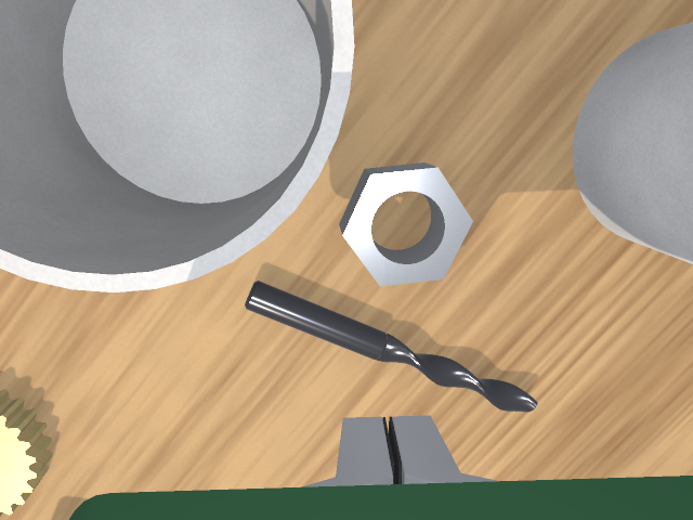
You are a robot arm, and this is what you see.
Seen from the camera, the nut at (434, 242) lies at a depth of 15.4 centimeters.
Of the surface at (664, 277) and the mug at (160, 131), the one nearer the lens is the mug at (160, 131).
The direct distance between the nut at (434, 242) and the mug at (160, 131) works out to 8.4 centimeters.
The depth of the surface at (533, 366) is 18.0 centimeters.
The distance from the camera to the surface at (109, 141) is 14.8 centimeters.
From where the picture was taken, the surface at (282, 18) is about 14.3 centimeters away.
